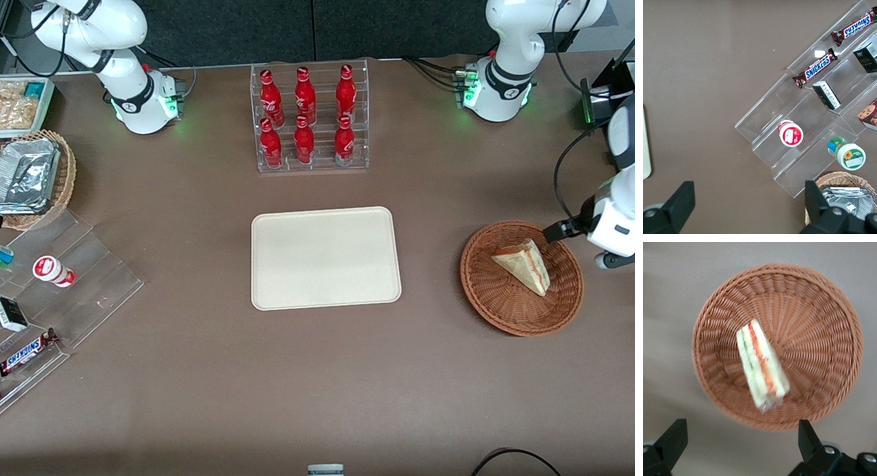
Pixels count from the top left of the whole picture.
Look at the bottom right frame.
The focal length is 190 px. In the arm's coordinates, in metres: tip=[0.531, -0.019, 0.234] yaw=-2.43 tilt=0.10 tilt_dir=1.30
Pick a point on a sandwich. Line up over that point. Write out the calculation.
Sandwich: at (761, 364)
Where the gripper would land: (756, 378)
Gap right in the picture ≈ 0.006 m
Gap up in the picture ≈ 0.019 m
Picture right, in the arm's axes = (cos(yaw), sin(yaw)) = (cos(-2.43), sin(-2.43)) = (-0.757, -0.653)
Picture up, in the arm's axes = (-sin(yaw), cos(yaw)) = (0.653, -0.757)
Move = gap right × picture right + gap up × picture up = 0.006 × (-0.757, -0.653) + 0.019 × (0.653, -0.757) = (0.008, -0.018) m
Goal = tip + move = (0.531, -0.019) + (0.008, -0.018) = (0.539, -0.037) m
Distance to move = √(0.008² + (-0.018)²) = 0.01970 m
Lined up before the move (within 0.02 m)? 0.01970 < 0.02, so yes
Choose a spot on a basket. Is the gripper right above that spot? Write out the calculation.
Basket: at (815, 339)
Where the gripper would land: (756, 378)
Gap right in the picture ≈ 0.102 m
Gap up in the picture ≈ 0.048 m
Picture right, in the arm's axes = (cos(yaw), sin(yaw)) = (cos(-2.43), sin(-2.43)) = (-0.757, -0.653)
Picture up, in the arm's axes = (-sin(yaw), cos(yaw)) = (0.653, -0.757)
Move = gap right × picture right + gap up × picture up = 0.102 × (-0.757, -0.653) + 0.048 × (0.653, -0.757) = (-0.046, -0.103) m
Goal = tip + move = (0.531, -0.019) + (-0.046, -0.103) = (0.485, -0.122) m
Distance to move = √((-0.046)² + (-0.103)²) = 0.113 m
Lined up (within 0.02 m)? 0.113 ≥ 0.02, so no
